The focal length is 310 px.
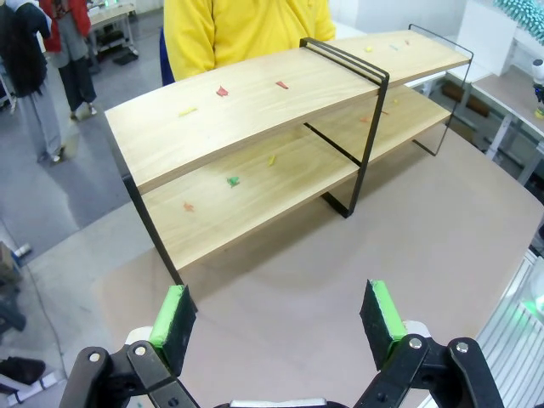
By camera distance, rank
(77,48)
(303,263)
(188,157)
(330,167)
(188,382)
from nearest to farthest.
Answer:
(188,157) → (188,382) → (330,167) → (303,263) → (77,48)

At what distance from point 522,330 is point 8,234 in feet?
9.187

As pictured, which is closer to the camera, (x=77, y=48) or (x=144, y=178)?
(x=144, y=178)

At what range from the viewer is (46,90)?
1849mm

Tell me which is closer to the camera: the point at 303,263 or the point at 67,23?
the point at 303,263

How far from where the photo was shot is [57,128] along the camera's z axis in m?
2.070

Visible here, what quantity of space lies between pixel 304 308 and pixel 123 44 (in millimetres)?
4580

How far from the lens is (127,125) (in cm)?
38.0

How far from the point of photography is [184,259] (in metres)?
0.461

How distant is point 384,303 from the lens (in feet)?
0.405

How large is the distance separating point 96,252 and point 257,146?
4.596ft

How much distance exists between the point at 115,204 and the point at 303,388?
1.722 metres

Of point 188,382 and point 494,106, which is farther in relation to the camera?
point 494,106

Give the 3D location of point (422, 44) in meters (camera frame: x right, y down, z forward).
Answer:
(0.371, -0.402, 0.619)

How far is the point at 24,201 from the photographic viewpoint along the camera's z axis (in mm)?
1812

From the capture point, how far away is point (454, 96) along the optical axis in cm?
251.5

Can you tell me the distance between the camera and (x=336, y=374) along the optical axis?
490 mm

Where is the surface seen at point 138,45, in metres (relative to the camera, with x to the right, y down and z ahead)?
(-1.900, -2.331, 3.699)

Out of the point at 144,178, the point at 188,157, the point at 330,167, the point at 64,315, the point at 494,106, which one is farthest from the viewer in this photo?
the point at 494,106

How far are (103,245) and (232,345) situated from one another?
1.398 metres

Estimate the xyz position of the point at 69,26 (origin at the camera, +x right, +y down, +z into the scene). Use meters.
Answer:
(-1.670, -1.498, 1.823)

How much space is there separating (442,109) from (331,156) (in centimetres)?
42.7

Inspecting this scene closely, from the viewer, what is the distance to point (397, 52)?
22.23 inches
